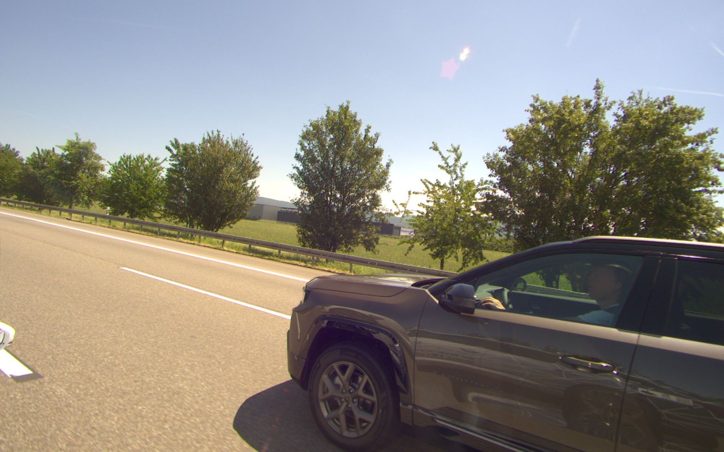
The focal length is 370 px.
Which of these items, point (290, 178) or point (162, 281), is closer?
point (162, 281)

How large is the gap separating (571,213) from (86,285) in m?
16.2

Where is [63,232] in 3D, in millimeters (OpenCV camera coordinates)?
(-13588, -141, 16817)

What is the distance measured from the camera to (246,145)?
2746 centimetres

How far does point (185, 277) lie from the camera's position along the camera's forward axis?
29.7 ft

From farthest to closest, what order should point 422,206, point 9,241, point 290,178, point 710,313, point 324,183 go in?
1. point 290,178
2. point 324,183
3. point 422,206
4. point 9,241
5. point 710,313

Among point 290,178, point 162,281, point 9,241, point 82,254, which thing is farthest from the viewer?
point 290,178

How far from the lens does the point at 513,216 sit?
52.5ft

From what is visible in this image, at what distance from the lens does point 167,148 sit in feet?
87.8

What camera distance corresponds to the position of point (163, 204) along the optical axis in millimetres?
33678

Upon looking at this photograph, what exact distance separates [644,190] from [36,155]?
55585 mm

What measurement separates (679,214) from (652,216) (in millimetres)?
1279

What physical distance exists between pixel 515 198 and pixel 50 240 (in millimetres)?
17862

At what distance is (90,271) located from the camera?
8.15 m

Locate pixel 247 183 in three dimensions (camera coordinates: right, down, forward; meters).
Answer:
(-8.78, -3.85, 28.15)

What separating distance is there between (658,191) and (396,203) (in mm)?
11209

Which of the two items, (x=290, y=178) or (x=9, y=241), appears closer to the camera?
(x=9, y=241)

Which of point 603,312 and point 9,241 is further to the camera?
point 9,241

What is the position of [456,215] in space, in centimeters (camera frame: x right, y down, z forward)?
(461, -98, 1847)

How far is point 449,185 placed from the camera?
20.1m

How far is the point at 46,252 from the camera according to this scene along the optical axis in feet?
33.6

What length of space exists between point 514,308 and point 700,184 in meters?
17.4

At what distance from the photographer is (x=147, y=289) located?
281 inches
